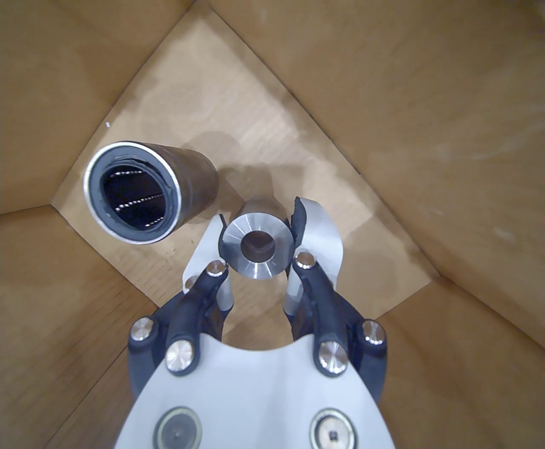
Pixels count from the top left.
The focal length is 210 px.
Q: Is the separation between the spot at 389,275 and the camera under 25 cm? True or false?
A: True.
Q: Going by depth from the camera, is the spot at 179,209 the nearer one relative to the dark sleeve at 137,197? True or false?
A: True.
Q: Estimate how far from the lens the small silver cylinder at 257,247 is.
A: 11 cm.
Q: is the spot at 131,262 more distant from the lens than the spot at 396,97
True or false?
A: True.
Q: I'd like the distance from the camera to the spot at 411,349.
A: 14 cm.
